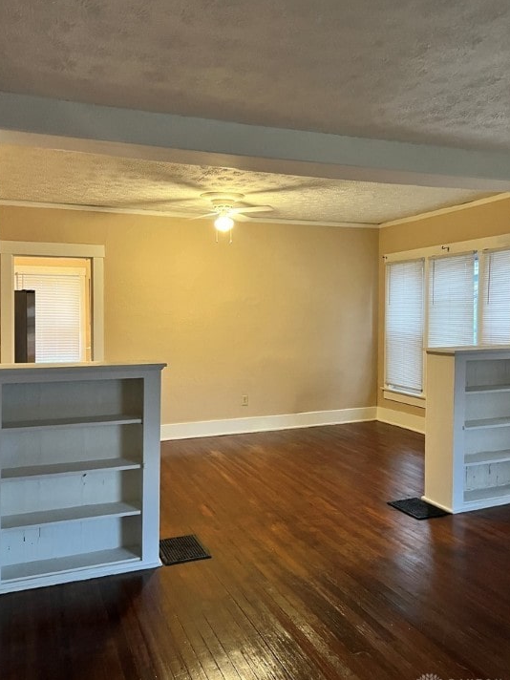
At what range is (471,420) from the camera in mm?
4099

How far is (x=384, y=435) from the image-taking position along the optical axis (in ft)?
20.2

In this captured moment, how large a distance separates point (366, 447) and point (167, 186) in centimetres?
342

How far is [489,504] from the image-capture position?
3995 mm

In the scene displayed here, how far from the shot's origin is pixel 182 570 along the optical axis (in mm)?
2990

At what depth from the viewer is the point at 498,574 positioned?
9.61ft

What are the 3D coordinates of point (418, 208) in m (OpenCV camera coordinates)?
(1.85, -1.48, 5.79)

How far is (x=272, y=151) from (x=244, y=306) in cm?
334

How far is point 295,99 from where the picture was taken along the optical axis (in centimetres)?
263

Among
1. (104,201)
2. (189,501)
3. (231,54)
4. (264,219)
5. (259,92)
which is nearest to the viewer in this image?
(231,54)

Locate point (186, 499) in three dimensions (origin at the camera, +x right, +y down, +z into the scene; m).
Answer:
(-0.54, 1.26, 4.07)

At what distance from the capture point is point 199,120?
2.88 metres

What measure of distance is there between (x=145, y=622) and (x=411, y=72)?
285 cm

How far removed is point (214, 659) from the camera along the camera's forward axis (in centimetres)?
219

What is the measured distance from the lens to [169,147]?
9.32ft

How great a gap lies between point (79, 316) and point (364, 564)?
5.92 m

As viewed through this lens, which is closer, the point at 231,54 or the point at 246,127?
the point at 231,54

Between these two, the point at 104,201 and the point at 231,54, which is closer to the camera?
the point at 231,54

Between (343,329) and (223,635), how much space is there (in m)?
4.94

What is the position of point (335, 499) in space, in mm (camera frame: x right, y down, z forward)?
(639, 1267, 4095)

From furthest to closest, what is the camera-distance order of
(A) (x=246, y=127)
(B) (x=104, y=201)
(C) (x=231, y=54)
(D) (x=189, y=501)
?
(B) (x=104, y=201), (D) (x=189, y=501), (A) (x=246, y=127), (C) (x=231, y=54)

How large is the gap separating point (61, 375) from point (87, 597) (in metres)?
1.17

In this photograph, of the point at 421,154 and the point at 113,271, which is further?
the point at 113,271
